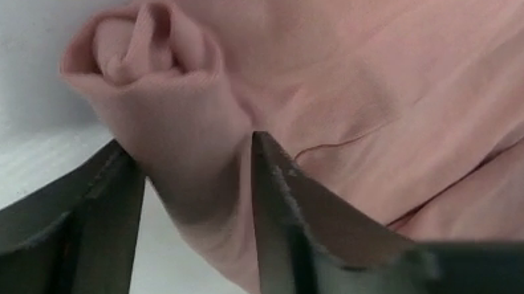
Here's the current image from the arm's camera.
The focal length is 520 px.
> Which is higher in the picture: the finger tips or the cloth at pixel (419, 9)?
The cloth at pixel (419, 9) is higher in the picture.
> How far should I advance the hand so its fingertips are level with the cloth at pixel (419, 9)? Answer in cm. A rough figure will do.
Roughly 4 centimeters.
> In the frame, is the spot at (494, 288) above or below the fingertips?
The spot at (494, 288) appears below the fingertips in the frame.
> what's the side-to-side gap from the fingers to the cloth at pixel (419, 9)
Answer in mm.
For the cloth at pixel (419, 9): 70 millimeters right.
